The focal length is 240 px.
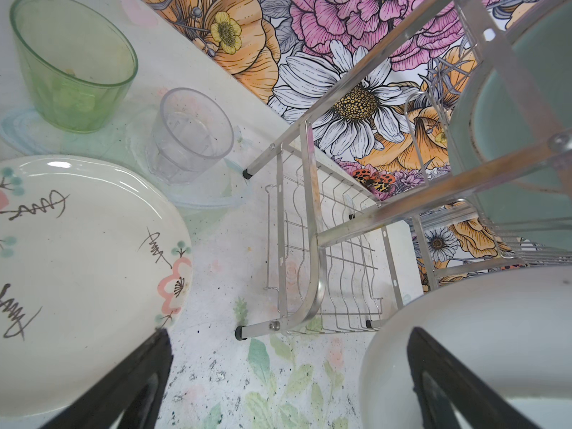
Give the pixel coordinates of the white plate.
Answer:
[513,326]

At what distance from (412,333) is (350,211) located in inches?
21.14

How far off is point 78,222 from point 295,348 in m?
0.309

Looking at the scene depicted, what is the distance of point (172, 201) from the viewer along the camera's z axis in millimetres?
310

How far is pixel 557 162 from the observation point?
0.124 meters

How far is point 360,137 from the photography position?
607mm

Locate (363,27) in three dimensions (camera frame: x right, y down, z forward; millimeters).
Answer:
(137, -308, 411)

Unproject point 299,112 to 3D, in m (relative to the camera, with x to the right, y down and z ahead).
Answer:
(0.032, -0.226, 0.562)

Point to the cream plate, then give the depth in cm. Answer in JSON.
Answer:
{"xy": [68, 278], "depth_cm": 22.1}

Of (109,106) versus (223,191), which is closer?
(109,106)

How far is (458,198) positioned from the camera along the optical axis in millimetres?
159

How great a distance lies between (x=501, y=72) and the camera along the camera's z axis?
0.515ft

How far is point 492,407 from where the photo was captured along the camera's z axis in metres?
0.061

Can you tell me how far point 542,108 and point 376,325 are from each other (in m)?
0.485

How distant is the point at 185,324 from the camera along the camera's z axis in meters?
0.276

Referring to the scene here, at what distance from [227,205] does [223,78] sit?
247 millimetres

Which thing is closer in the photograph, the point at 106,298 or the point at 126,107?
the point at 106,298

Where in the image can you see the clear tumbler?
(190, 137)

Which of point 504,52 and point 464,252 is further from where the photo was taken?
point 464,252

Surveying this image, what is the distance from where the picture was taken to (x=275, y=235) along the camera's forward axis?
41.2 centimetres

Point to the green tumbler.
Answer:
[70, 67]
